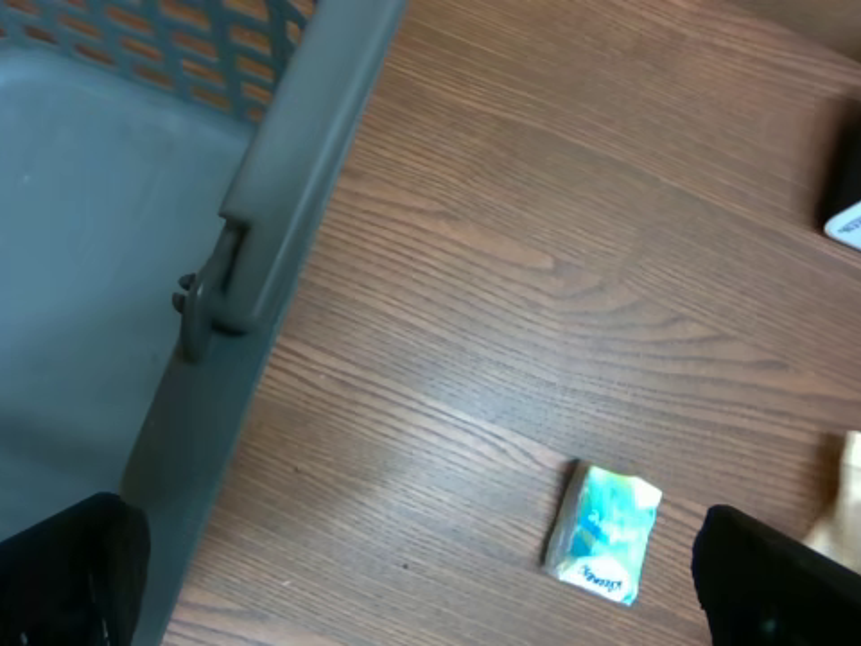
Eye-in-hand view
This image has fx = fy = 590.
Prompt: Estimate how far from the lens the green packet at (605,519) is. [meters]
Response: 0.352 m.

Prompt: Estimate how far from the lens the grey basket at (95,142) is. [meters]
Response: 0.379 m.

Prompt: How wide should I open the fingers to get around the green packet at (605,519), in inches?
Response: 2.1 in.

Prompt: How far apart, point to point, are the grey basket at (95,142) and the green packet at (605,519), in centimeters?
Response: 40.3 cm.

